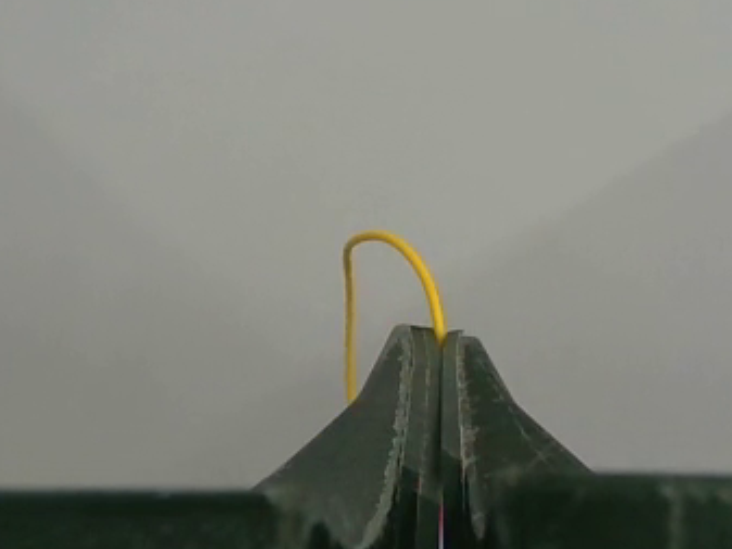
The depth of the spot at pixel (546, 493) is 3.5cm.
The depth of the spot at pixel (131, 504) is 3.6cm.
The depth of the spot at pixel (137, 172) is 54.4cm.
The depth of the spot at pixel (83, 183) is 54.0cm.
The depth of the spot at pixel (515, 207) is 61.5cm.
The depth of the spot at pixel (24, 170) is 52.8cm.
